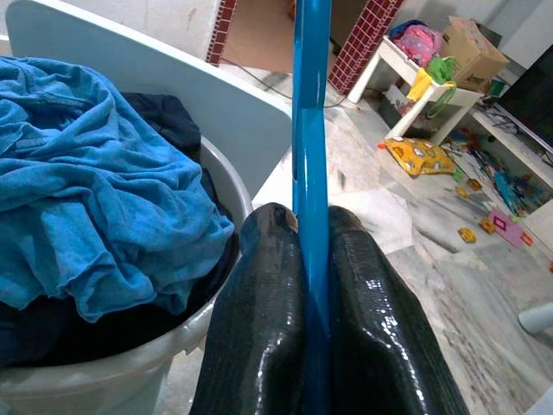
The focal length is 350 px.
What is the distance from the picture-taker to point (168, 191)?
10.57 inches

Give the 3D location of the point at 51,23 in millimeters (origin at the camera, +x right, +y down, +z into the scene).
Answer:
(-268, -218, 417)

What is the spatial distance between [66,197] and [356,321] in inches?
8.80

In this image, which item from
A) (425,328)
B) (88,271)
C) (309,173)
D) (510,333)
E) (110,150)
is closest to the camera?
(425,328)

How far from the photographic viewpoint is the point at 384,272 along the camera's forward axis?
0.220ft

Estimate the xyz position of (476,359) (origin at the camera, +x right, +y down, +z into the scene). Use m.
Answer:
(0.648, 0.495, 1.136)

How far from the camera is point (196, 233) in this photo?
27.3 centimetres

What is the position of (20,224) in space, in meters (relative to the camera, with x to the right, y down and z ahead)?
(-0.155, 0.011, 0.212)

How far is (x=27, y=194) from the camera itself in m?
0.211

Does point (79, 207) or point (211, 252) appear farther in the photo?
point (211, 252)

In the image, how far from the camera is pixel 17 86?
0.893 feet

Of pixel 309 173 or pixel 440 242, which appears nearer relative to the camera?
pixel 309 173

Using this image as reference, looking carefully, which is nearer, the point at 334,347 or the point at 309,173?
the point at 334,347

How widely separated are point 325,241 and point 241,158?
0.431 metres

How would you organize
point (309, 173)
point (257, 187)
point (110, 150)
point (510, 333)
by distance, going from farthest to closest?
point (510, 333) > point (257, 187) > point (110, 150) > point (309, 173)

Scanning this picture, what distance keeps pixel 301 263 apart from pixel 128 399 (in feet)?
1.651

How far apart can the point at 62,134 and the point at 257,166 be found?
0.281 m

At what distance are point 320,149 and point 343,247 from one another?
0.035 metres

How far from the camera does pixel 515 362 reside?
118.9 centimetres

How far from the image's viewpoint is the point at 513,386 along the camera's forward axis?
1.122m

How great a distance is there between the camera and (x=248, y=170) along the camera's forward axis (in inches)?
19.98

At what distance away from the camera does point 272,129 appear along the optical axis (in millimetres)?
472
